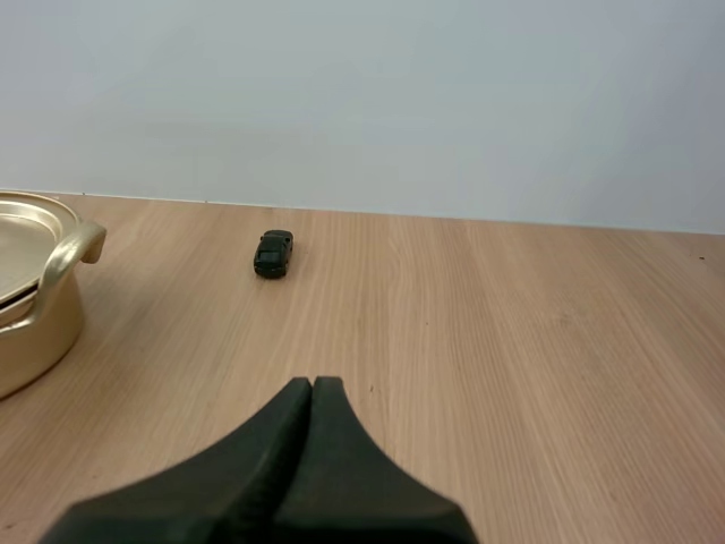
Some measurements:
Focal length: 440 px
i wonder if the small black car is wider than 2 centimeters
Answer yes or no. yes
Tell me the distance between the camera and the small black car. about 37.6 centimeters
